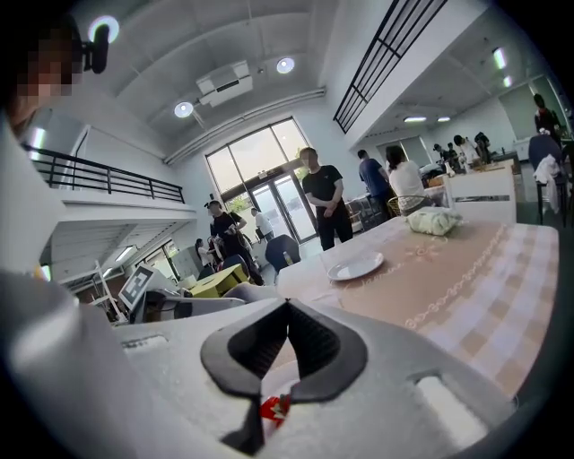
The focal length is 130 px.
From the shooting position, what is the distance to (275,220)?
14.269 feet

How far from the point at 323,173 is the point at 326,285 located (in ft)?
4.659

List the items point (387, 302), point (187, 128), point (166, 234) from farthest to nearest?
point (166, 234)
point (187, 128)
point (387, 302)

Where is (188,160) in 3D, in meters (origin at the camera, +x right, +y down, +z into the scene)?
(-3.667, -2.554, 3.973)

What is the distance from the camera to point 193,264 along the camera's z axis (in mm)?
3617

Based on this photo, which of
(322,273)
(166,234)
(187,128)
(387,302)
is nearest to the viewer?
(387,302)

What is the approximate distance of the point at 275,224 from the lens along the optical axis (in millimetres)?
4348

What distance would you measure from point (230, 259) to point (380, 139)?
590.8 cm

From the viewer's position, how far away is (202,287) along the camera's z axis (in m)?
1.112

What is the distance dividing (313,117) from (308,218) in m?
3.661

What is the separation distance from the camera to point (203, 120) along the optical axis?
326.6 centimetres

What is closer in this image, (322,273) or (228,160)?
(322,273)

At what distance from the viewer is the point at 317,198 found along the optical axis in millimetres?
1532

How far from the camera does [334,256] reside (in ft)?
1.771

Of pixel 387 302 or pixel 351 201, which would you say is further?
pixel 351 201

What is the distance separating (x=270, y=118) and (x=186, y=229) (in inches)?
192.03

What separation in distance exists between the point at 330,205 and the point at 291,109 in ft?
15.789

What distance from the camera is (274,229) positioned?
4345 mm

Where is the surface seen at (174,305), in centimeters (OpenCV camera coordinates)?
(-12.7, 8.4, 11.2)

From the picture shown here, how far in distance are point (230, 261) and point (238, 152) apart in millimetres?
3985

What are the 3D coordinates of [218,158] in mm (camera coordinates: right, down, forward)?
(-2518, -2554, 4191)

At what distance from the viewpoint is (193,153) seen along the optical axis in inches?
156.18

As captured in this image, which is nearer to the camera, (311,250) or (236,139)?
(311,250)
